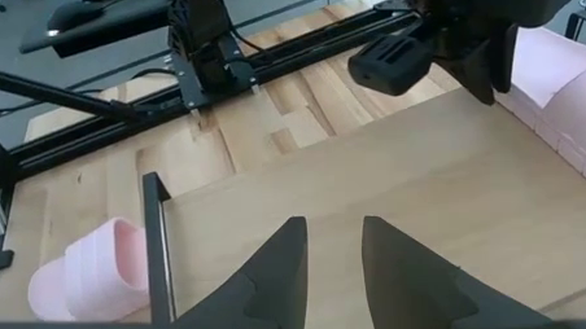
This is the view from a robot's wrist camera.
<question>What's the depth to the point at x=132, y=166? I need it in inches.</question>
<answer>26in</answer>
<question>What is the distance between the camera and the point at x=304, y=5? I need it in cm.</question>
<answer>284cm</answer>
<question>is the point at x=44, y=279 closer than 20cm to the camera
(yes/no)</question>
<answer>No</answer>
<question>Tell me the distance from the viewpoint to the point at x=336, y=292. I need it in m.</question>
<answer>0.27m</answer>
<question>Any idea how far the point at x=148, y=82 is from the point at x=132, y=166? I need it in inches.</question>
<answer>9in</answer>
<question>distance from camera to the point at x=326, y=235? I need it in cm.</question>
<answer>30cm</answer>
